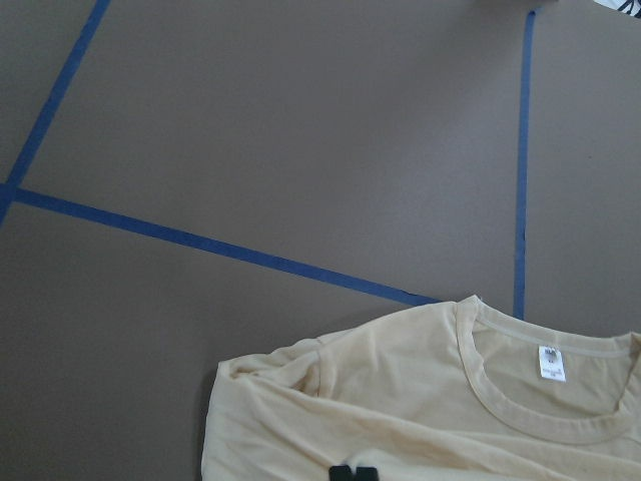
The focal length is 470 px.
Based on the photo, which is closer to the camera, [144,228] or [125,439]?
[125,439]

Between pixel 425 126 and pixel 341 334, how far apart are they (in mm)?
209

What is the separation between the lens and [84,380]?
11.91 inches

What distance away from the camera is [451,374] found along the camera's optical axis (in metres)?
0.346

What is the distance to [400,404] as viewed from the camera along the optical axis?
0.333 m

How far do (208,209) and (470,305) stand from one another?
0.709 feet

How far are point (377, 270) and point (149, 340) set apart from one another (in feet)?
0.579

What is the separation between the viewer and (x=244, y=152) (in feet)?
1.243

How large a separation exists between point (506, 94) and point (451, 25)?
91 millimetres

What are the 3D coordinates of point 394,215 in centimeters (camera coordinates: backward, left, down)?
(-39.1, -6.1, -2.3)

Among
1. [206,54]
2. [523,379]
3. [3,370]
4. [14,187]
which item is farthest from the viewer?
[206,54]

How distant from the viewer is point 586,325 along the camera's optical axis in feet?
1.307

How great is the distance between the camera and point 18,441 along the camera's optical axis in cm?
28.4

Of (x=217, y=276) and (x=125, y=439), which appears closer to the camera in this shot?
(x=125, y=439)

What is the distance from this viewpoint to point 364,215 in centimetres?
38.5

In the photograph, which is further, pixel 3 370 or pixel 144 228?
pixel 144 228

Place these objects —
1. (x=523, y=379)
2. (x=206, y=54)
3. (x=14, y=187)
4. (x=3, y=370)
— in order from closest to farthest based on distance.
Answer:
(x=3, y=370) → (x=14, y=187) → (x=523, y=379) → (x=206, y=54)

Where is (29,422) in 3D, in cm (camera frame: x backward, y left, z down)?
(-28.8, 18.1, 11.1)

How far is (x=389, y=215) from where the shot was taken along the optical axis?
39.0 cm

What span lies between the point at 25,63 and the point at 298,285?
0.275m

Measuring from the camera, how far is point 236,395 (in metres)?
0.316

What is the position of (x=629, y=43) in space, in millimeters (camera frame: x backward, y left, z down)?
(-527, -351, -228)
